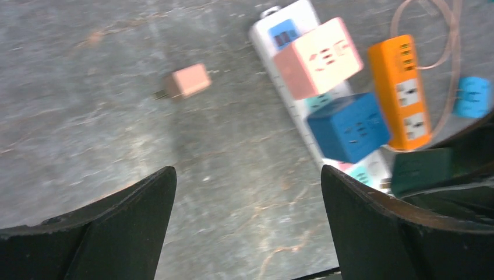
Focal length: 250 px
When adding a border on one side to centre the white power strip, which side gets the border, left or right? right
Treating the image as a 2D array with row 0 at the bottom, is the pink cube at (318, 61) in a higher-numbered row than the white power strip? yes
